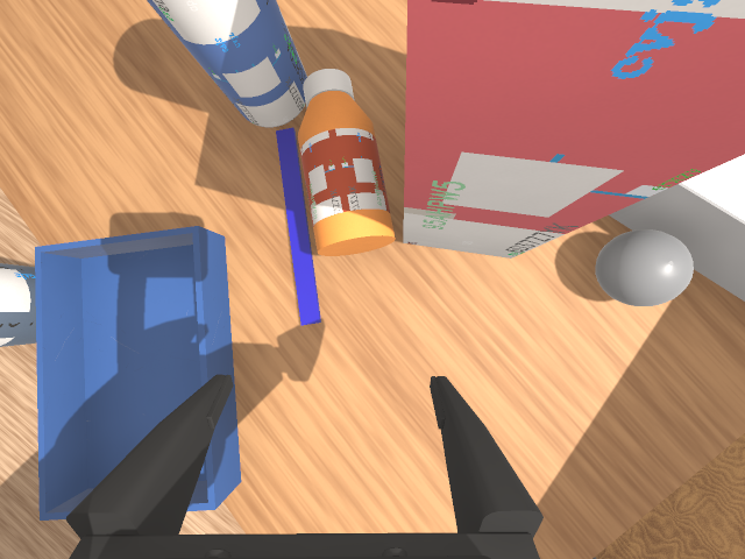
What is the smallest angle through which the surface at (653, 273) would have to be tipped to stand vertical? 67 deg
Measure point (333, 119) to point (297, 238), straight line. 8 cm
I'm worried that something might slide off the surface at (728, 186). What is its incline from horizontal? 0 deg
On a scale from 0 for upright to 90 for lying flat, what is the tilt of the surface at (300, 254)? 90 deg
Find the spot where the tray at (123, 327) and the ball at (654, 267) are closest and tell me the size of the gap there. 23 cm
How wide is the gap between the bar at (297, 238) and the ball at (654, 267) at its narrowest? 17 cm
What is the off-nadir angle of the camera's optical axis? 7 deg
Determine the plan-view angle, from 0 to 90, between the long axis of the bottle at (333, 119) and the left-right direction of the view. 80 deg
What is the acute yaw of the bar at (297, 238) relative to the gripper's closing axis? 81 deg
